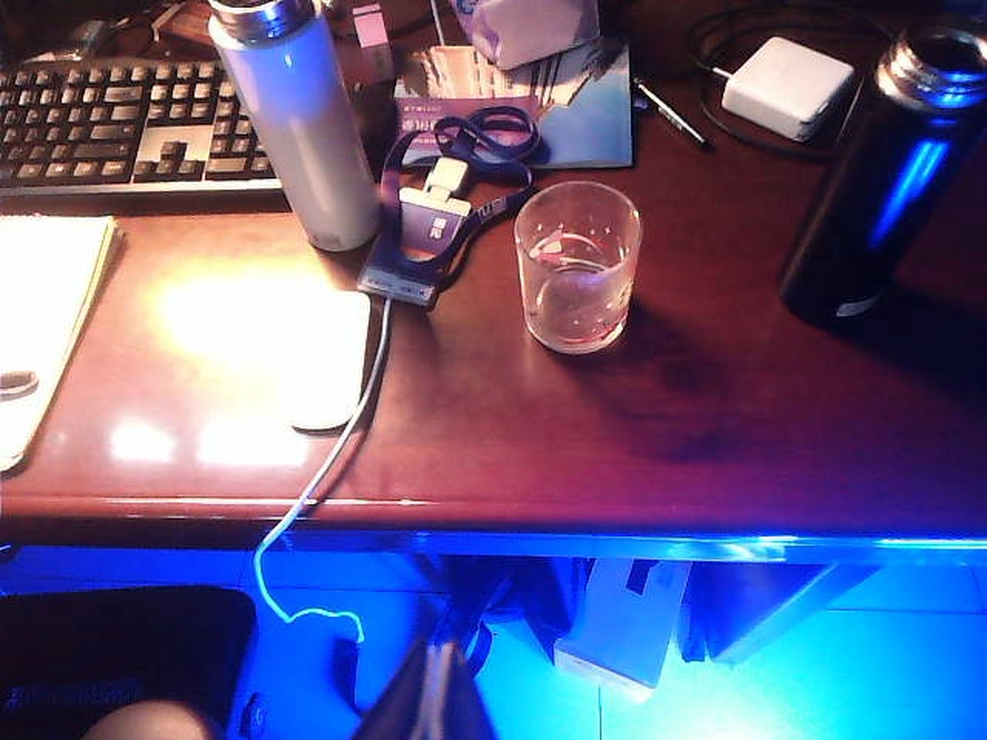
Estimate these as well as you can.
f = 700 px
What gripper opening do I need for the cup at (577, 232)?
a) 3.4 centimeters
b) 0.8 centimeters
c) 1.6 centimeters
d) 7.0 centimeters
-> d) 7.0 centimeters
Which sits further from the lens, the white bottle at (275, 47) or the keyboard at (111, 127)?
a) the white bottle
b) the keyboard
-> b) the keyboard
How long does the cup at (577, 232) measure from end to end?
a) 16.4 centimeters
b) 11.6 centimeters
-> b) 11.6 centimeters
